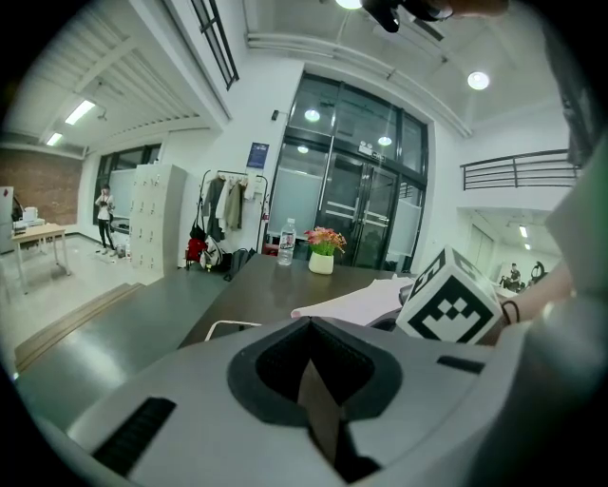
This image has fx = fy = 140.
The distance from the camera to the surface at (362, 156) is 250.9 centimeters.
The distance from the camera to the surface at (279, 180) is 253.5 centimeters.
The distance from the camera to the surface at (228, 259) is 213.7 centimeters.
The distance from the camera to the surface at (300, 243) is 280.0 centimeters.
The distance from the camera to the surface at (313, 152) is 251.9 centimeters.
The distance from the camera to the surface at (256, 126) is 197.7 centimeters.
